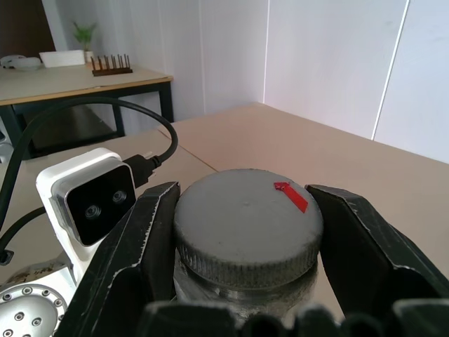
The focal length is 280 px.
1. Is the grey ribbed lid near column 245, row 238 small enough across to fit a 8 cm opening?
yes
